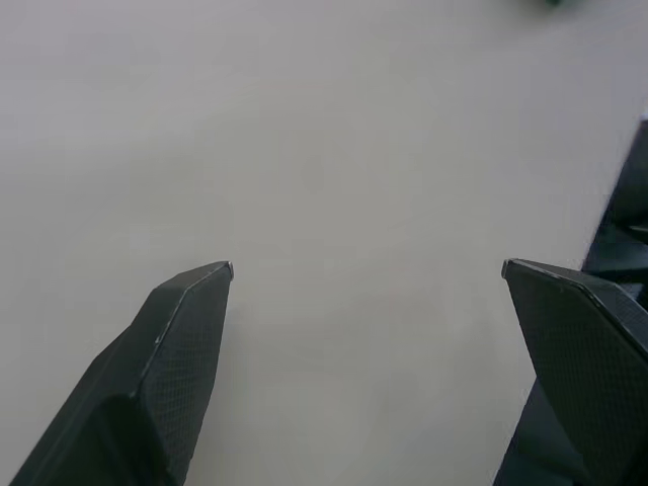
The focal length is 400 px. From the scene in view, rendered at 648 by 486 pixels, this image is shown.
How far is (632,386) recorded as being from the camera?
59 millimetres

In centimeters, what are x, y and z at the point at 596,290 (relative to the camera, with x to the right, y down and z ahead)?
(4.8, 0.8, 6.9)

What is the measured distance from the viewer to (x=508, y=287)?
3.90 inches

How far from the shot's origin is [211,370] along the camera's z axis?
0.271 ft

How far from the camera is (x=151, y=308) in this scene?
0.225 ft

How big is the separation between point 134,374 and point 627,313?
3.07 inches

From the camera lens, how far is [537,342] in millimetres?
84

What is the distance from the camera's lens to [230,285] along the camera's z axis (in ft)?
0.35

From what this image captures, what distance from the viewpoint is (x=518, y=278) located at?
9.3 centimetres

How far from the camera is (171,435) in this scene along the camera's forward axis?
0.06 metres

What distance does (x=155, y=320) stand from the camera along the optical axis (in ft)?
0.21

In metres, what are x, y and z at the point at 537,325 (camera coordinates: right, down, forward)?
(0.045, 0.017, 0.085)

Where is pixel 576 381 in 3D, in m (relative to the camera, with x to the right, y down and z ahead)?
(0.045, 0.024, 0.070)

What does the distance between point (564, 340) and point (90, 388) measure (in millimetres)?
81
